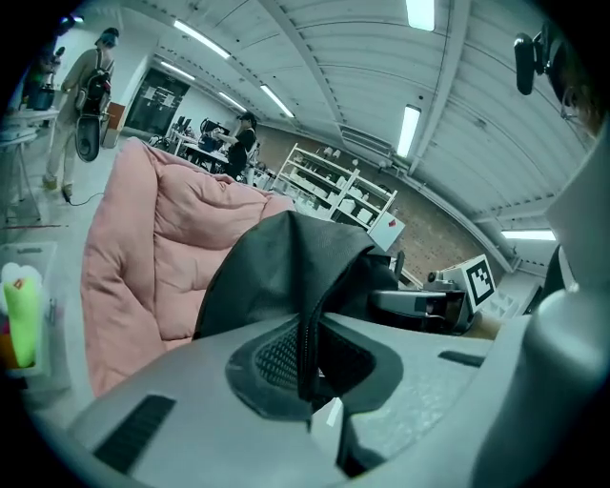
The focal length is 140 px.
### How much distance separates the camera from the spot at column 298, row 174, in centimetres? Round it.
~375 centimetres

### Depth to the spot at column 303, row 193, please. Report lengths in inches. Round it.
~142 inches

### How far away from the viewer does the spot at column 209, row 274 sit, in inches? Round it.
~17 inches

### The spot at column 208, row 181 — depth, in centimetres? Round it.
~37 centimetres

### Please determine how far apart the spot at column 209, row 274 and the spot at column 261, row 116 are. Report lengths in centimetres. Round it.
~638 centimetres

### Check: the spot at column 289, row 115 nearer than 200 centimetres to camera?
no

